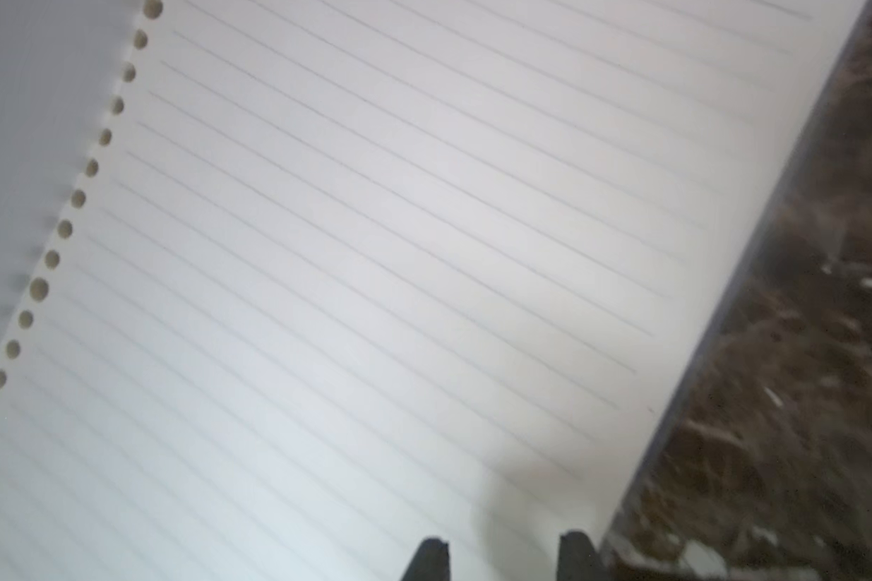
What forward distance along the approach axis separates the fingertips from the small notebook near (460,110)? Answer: 0.066 m
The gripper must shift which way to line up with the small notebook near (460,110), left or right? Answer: left
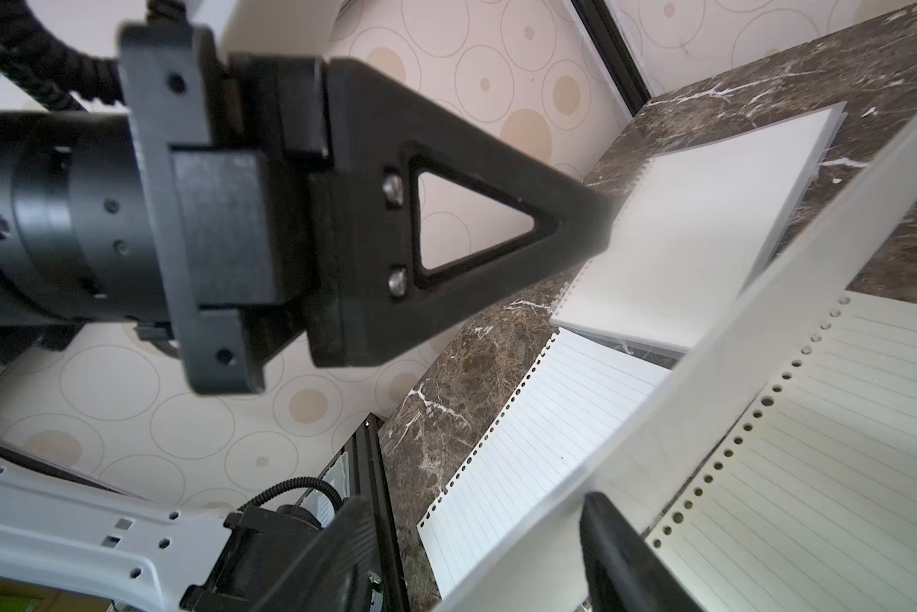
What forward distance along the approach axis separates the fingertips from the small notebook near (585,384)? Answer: 0.201 m
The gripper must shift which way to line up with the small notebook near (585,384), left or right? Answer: right
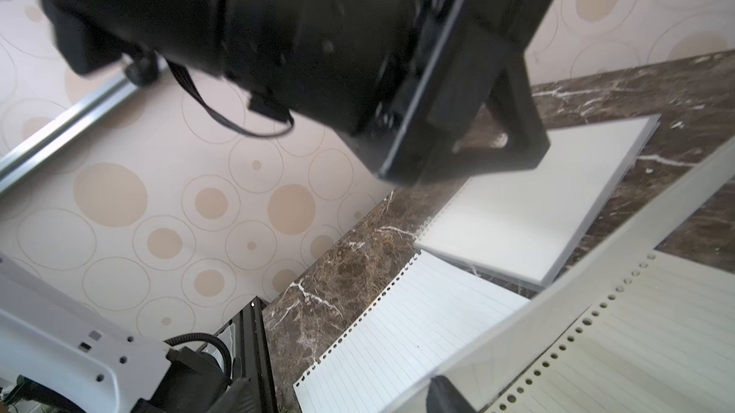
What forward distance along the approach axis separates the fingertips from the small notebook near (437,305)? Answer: 0.196 m
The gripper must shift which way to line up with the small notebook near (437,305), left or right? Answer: right
